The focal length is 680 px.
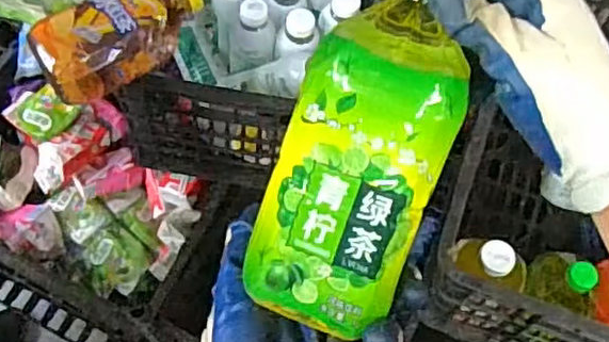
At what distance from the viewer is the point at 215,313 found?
41.0 cm

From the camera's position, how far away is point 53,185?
115.9 cm

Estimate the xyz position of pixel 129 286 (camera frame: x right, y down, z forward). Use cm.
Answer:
(-29.2, 18.8, 113.5)

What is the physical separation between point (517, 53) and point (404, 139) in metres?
0.07

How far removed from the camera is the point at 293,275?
1.248 ft

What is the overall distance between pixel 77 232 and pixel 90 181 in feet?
0.29

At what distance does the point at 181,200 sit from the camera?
3.692 ft

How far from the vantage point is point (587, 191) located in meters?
0.34

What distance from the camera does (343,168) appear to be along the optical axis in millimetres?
356

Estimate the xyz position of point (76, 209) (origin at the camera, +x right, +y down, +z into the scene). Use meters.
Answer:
(-0.393, 0.063, 1.156)

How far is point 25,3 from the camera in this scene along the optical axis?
112.7 centimetres

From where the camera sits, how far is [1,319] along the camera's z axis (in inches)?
51.93

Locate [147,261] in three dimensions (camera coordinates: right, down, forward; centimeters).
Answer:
(-26.3, 14.8, 113.7)

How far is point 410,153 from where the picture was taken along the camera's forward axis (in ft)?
1.15

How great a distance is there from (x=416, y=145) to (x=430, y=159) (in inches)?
0.46

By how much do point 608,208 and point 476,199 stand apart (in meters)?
0.69

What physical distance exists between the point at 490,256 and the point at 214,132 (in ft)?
1.28
